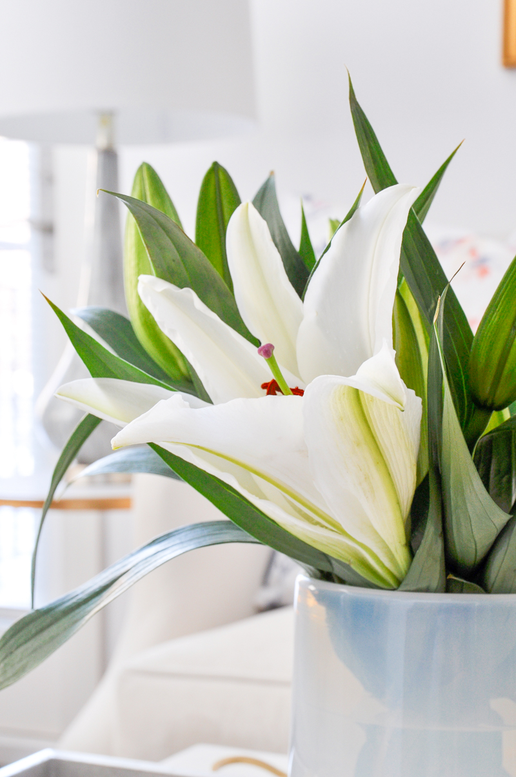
- 3D dist the lily petal seen at (258, 466) to the spot at (264, 316): 0.099 m.
- closer to camera (the green lily bud seen at (144, 266) vs the lily petal seen at (258, 466)): The lily petal.
- depth of the white lily bloom seen at (296, 436): 0.544 m.
- the dark green leaf seen at (424, 270) depth (from camera): 0.617 m.
- the spot at (264, 316) distance to camera: 0.628 m.
